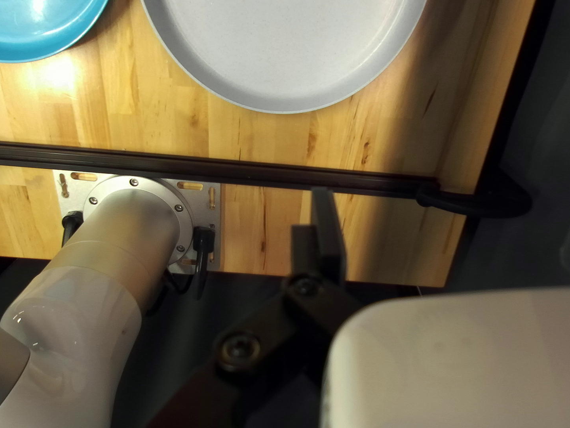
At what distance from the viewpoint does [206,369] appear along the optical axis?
93 mm

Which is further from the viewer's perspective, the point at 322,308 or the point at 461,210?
the point at 461,210

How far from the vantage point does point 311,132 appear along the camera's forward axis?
44.1 cm

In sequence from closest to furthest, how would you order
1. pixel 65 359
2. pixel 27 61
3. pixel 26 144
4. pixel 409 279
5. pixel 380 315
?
1. pixel 380 315
2. pixel 65 359
3. pixel 27 61
4. pixel 26 144
5. pixel 409 279

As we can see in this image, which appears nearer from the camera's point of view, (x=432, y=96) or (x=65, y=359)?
(x=65, y=359)

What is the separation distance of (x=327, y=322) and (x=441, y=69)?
38.3 centimetres

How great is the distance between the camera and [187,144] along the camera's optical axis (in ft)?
1.47

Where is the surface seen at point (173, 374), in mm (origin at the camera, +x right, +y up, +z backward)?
(-147, -212, -554)

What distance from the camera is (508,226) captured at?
1.605 feet

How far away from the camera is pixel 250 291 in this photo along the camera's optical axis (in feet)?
1.87

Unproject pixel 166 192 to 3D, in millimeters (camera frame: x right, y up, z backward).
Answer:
(-132, 24, -465)

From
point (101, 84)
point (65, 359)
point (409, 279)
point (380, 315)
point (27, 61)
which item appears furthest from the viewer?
point (409, 279)

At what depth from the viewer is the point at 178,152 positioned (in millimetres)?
454

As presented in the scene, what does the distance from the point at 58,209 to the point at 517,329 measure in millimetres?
518

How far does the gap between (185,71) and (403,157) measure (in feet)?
0.79

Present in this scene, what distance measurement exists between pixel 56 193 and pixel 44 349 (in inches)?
10.15

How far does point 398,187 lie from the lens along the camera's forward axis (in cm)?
46.3

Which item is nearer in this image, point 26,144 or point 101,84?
point 101,84

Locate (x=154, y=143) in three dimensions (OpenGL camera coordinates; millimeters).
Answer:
(-140, 75, -449)

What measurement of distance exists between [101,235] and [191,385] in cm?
32.1

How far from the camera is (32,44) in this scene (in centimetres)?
39.1

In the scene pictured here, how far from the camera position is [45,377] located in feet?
0.83

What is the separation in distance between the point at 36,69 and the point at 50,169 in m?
0.11
